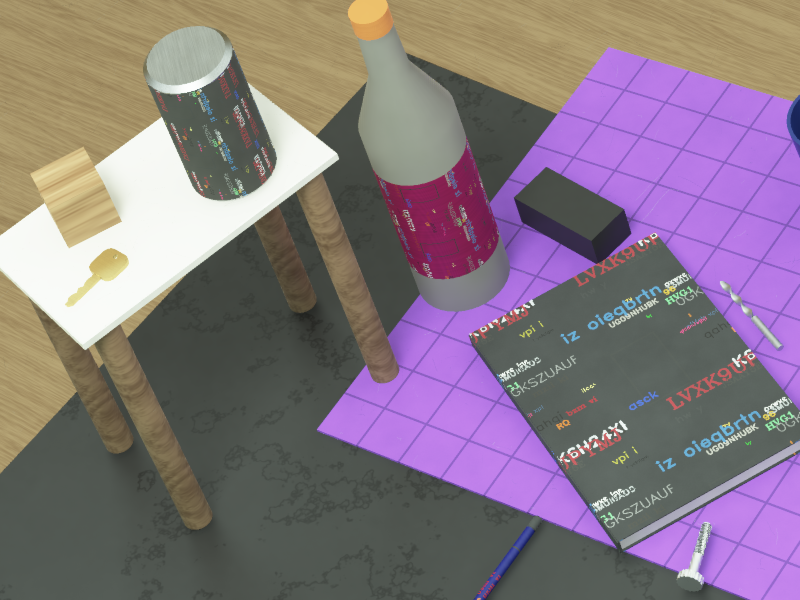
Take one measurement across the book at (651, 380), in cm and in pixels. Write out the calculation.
Actual size ≈ 17.2 cm
Endpoints: (550, 453), (730, 325)
Size in pixels = sqrt((730 - 550)^2 + (453 - 325)^2) = 221 px
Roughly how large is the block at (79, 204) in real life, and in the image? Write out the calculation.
Actual size ≈ 6.0 cm
Endpoints: (58, 160), (94, 234)
Size in pixels = sqrt((94 - 58)^2 + (234 - 160)^2) = 82 px
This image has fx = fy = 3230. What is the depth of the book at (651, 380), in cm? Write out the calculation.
Distance from the camera = focal length * actual size / size in pixels = 3230 * 17.2 / 221 = 251.4 cm
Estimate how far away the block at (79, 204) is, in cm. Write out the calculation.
Distance from the camera = focal length * actual size / size in pixels = 3230 * 6.0 / 82 = 236.3 cm
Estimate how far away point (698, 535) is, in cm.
233.8
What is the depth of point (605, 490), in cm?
238.2
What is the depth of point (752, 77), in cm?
361.7
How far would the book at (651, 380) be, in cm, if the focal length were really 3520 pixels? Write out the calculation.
Distance from the camera = focal length * actual size / size in pixels = 3520 * 17.2 / 221 = 274.0 cm
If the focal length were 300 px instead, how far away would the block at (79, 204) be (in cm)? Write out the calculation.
Distance from the camera = focal length * actual size / size in pixels = 300 * 6.0 / 82 = 22.0 cm
